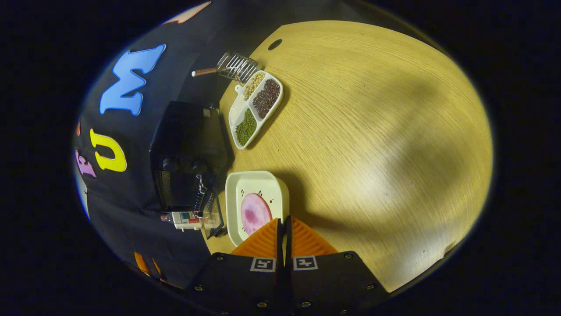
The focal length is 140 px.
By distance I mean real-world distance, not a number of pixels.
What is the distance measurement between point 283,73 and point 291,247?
279 mm

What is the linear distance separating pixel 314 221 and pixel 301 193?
1.66 inches

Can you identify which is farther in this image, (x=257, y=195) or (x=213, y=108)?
(x=213, y=108)

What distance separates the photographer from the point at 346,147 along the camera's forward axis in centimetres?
12.9

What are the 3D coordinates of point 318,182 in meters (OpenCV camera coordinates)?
(0.041, 0.026, 0.150)

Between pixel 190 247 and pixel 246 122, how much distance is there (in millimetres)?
1299

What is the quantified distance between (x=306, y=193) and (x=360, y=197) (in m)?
0.065

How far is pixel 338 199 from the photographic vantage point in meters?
0.131

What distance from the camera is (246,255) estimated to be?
7.3cm

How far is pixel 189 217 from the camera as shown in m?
0.521

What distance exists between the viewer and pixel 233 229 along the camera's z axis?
22.0cm

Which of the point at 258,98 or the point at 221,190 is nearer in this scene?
the point at 258,98

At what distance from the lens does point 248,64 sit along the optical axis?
249 mm

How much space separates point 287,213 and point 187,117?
36.8 cm

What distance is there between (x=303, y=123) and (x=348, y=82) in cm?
8.3

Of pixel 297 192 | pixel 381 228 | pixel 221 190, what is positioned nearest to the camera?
pixel 381 228

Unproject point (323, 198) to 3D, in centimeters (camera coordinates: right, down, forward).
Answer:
(4.5, 4.5, 14.3)

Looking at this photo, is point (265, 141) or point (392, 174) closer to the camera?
point (392, 174)

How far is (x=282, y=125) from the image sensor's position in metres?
0.197

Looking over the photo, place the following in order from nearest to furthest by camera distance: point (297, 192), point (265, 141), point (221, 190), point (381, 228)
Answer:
point (381, 228), point (297, 192), point (265, 141), point (221, 190)

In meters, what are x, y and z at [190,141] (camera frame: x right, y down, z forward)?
(-0.201, -0.049, 0.262)

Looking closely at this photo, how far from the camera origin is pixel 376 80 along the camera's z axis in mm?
99

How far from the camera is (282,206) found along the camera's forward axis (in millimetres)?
135
